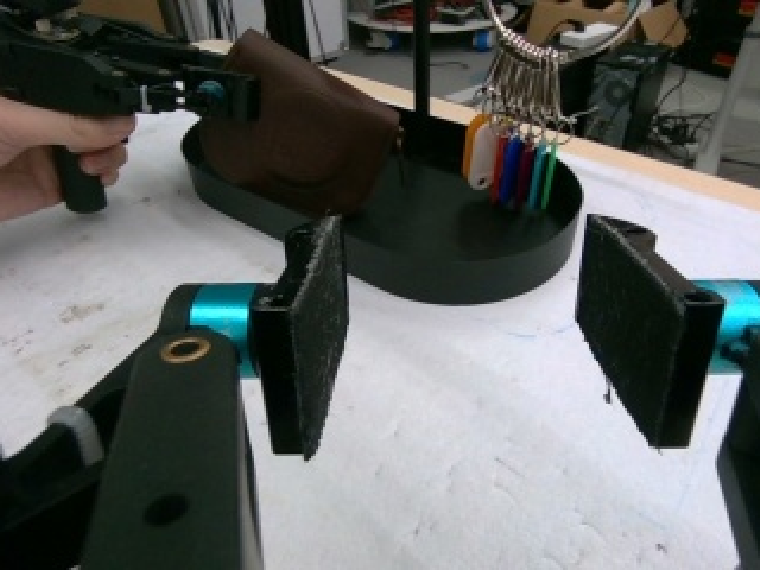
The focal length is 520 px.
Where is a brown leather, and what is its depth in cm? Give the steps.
Position in the image: (305, 155)
Opposite edges: (260, 194), (328, 73)
Apparent size = sqrt((328 - 260)^2 + (194 - 73)^2) = 139 px
Physical size: about 8.6 cm
Depth = focal length * physical size / apparent size = 520 * 8.6 / 139 = 32.2 cm
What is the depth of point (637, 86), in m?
1.55
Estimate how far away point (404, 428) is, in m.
0.22
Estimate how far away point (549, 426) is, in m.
0.22
